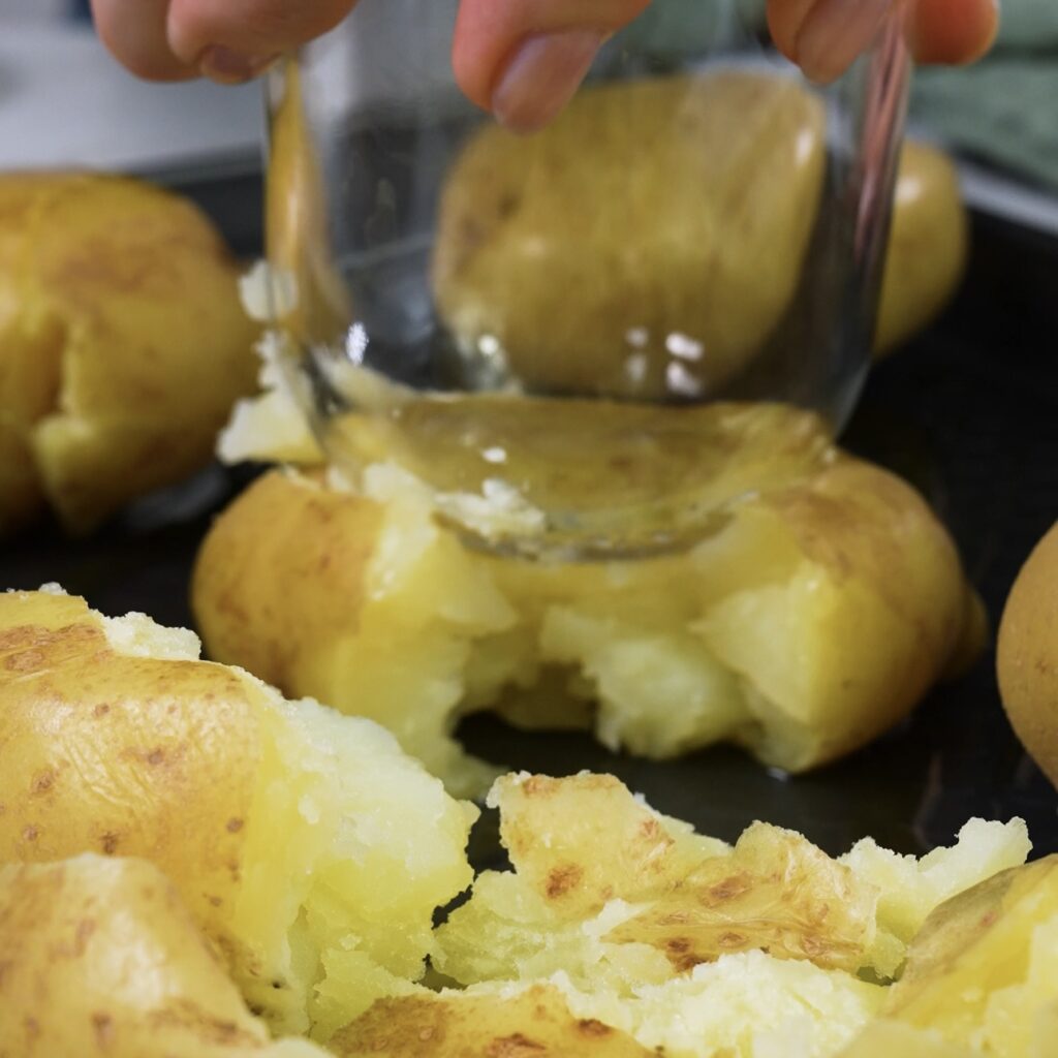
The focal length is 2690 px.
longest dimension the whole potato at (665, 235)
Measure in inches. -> Maybe 2.8 in.
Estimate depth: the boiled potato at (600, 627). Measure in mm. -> The boiled potato at (600, 627) sits about 315 mm away.
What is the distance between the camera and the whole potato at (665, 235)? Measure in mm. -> It's roughly 357 mm from the lens.
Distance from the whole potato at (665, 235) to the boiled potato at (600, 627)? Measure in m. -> Just about 0.067 m.
